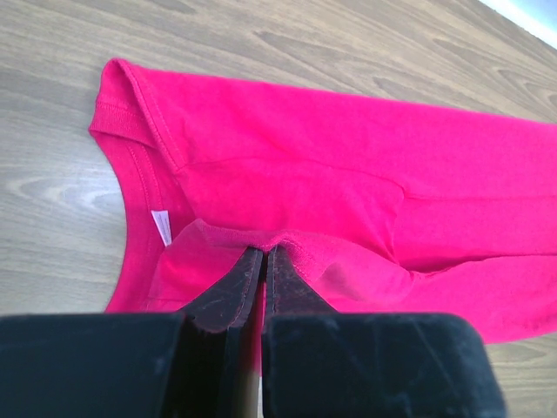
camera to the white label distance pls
Maybe 24.7 cm.
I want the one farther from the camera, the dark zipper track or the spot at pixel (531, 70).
I don't see a dark zipper track.
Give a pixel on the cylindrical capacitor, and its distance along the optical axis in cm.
I don't see the cylindrical capacitor anywhere in the frame.
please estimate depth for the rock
I can't find the rock in this picture.
